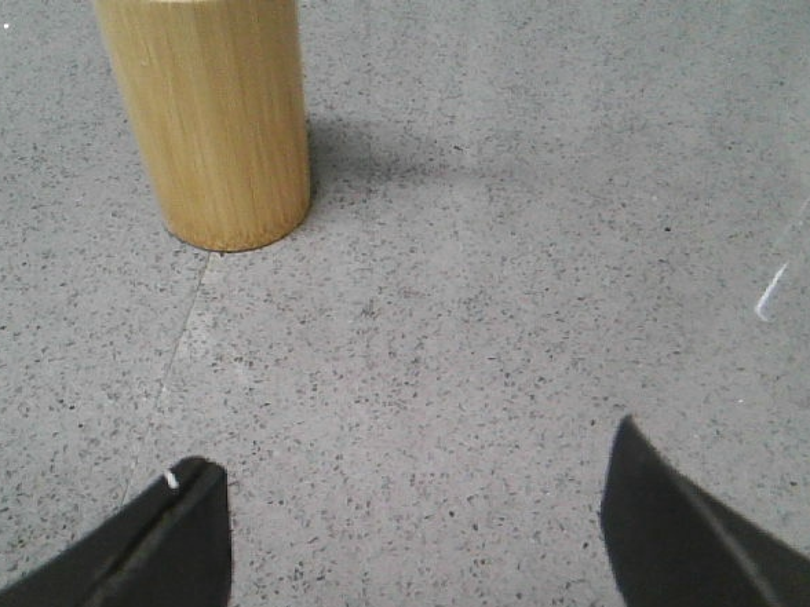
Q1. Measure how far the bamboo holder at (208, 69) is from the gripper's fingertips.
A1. About 0.211 metres.

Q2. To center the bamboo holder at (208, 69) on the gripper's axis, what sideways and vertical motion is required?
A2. Left 0.079 metres, then up 0.067 metres.

